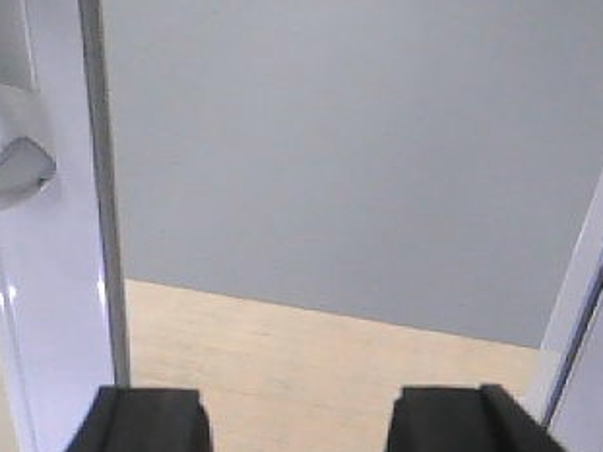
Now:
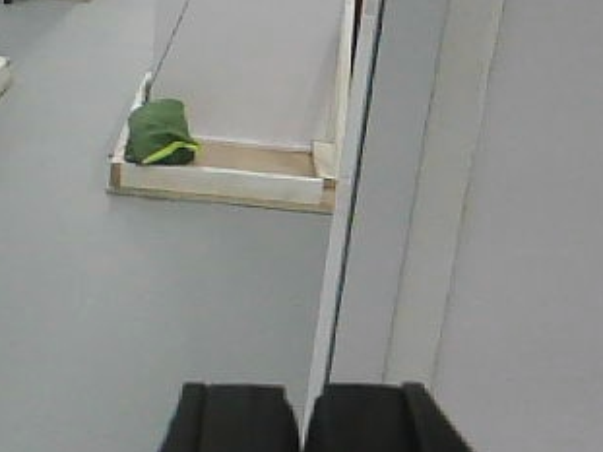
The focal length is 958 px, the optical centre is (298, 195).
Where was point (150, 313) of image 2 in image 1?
[386, 33]
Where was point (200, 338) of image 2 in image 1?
[436, 65]
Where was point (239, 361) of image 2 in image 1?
[474, 94]
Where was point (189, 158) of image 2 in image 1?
out of view
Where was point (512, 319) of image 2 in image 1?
out of view
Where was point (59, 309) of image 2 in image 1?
[296, 23]
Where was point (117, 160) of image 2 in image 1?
out of view
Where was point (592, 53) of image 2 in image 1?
out of view
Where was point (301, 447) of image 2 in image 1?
on the gripper
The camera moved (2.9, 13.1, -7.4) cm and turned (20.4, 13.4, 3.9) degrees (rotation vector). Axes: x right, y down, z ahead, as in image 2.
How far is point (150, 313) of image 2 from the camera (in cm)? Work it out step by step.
Same point in image 1: (386, 33)
Lens distortion: small
Corrected for the turn = (386, 33) rotated by (-20.4, -13.4, -3.9) degrees = (159, 381)
Shift in y = 381 - 313 = 68 px
Pixels from centre = 381 - 195 = 186 px
Depth = (focal length * move down - pixels from centre * move ahead) / shift = (958 * 13.1 - 186 * (-7.4)) / 68 = (12549.8 - (-1376.4)) / 68 = 13926.2 / 68 = 204.8 cm
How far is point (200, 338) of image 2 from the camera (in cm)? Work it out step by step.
Same point in image 1: (436, 65)
Lens distortion: small
Corrected for the turn = (436, 65) rotated by (-20.4, -13.4, -3.9) degrees = (212, 410)
Shift in y = 410 - 338 = 72 px
Pixels from centre = 410 - 195 = 215 px
Depth = (focal length * move down - pixels from centre * move ahead) / shift = (958 * 13.1 - 215 * (-7.4)) / 72 = (12549.8 - (-1591)) / 72 = 14140.8 / 72 = 196.4 cm
